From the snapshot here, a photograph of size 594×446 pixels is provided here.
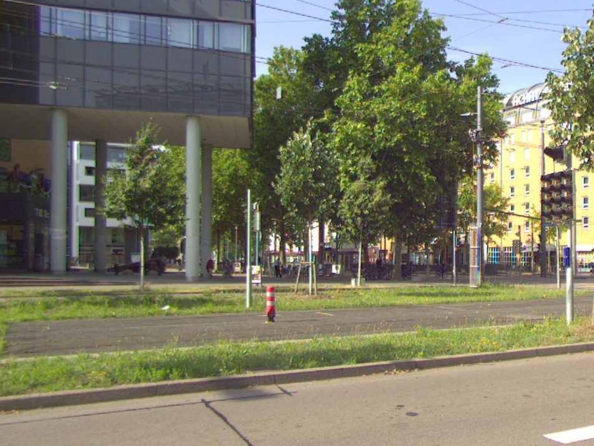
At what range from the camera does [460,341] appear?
28.1ft

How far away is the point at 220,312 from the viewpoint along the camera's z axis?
17236 mm

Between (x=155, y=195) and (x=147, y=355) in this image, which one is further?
(x=155, y=195)

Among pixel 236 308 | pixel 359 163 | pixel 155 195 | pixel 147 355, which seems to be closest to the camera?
pixel 147 355

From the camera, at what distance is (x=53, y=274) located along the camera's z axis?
36.1 metres

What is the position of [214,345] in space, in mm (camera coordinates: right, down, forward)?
(-1218, 1799, 9721)

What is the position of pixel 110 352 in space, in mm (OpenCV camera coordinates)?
(-2698, 1852, 9716)

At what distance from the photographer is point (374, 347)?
843 cm

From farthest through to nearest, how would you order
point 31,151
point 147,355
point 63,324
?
1. point 31,151
2. point 63,324
3. point 147,355

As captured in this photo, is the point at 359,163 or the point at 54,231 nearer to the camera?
the point at 359,163

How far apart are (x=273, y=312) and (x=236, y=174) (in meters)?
48.6

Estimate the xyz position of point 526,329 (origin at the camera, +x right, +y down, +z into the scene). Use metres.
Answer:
(3.94, 1.76, 10.00)

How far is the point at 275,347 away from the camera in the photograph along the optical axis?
942 cm

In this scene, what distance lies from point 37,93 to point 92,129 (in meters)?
7.94

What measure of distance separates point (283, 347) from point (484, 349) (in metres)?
3.03

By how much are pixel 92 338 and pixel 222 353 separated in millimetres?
4174

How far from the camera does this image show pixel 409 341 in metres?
9.00

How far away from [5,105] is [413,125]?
2448 cm

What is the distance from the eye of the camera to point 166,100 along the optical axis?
39329 millimetres

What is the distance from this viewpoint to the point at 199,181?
162 ft

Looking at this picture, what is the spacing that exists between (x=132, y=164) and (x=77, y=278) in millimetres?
8639

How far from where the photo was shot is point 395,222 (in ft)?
144

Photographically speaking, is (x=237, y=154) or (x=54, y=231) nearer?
(x=54, y=231)
